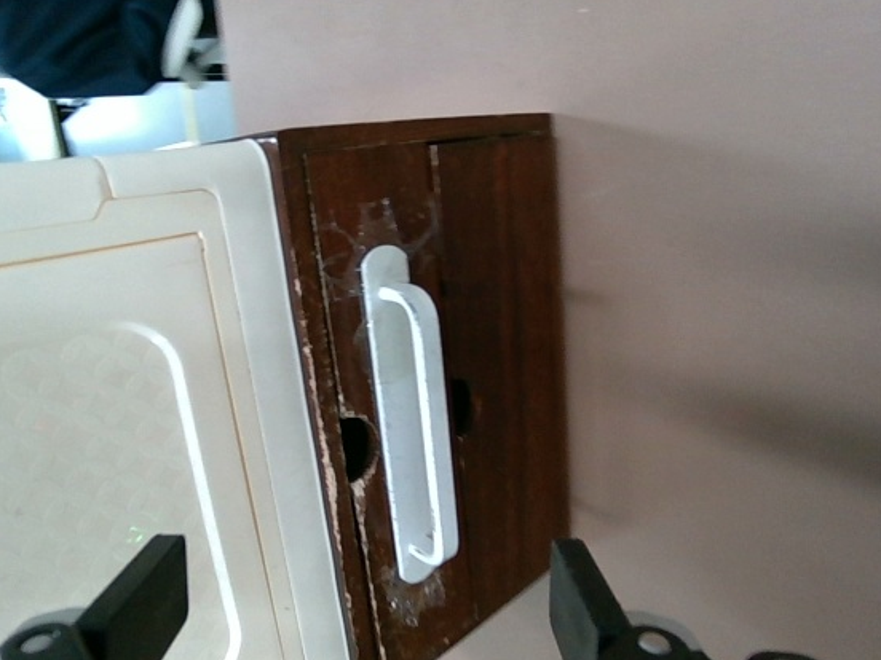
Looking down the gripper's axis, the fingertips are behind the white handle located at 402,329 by 0.182 m.
